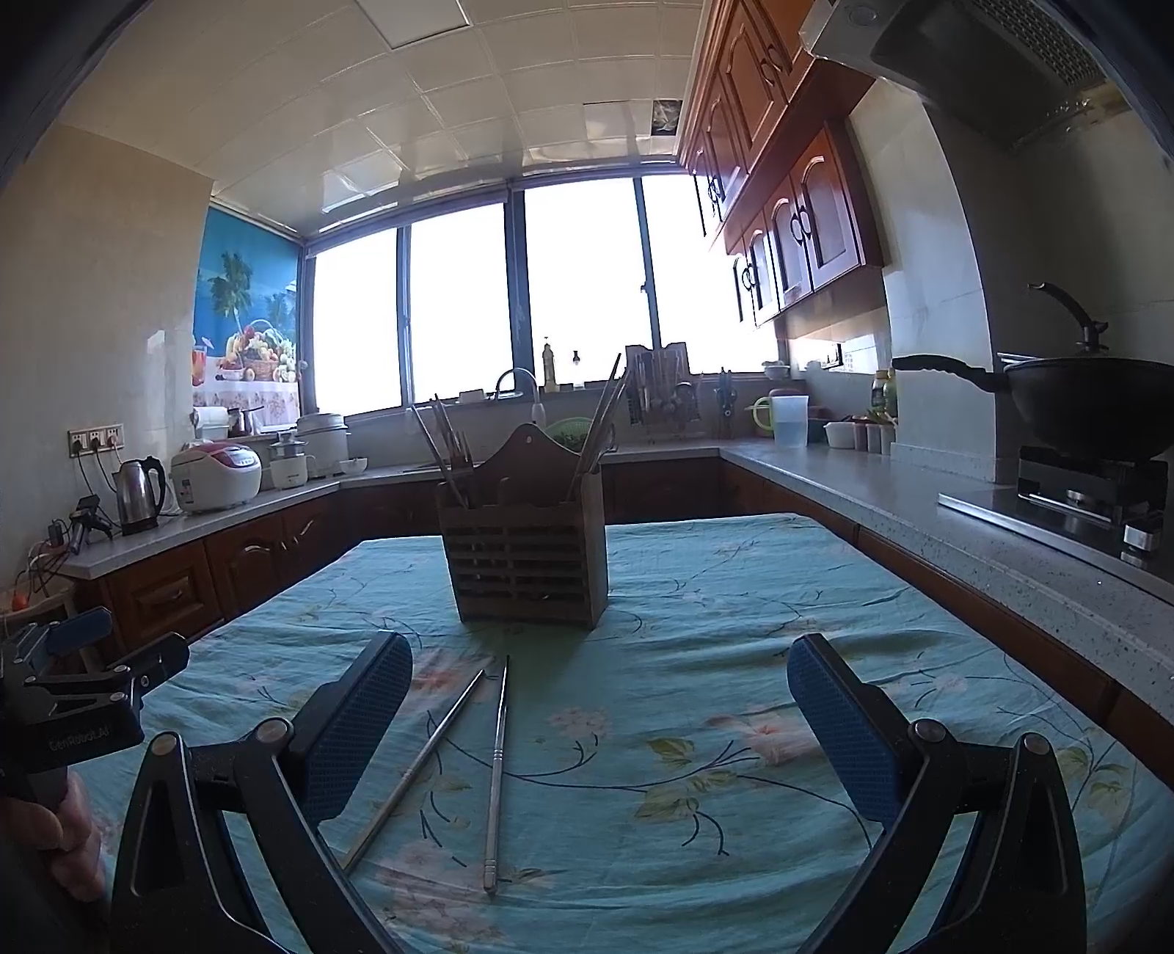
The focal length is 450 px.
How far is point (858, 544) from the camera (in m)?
0.543
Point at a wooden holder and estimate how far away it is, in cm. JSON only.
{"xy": [527, 555], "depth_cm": 39.5}
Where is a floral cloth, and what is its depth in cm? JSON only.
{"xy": [674, 806], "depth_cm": 18.2}
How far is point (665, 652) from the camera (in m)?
0.337
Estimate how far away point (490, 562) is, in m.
0.408
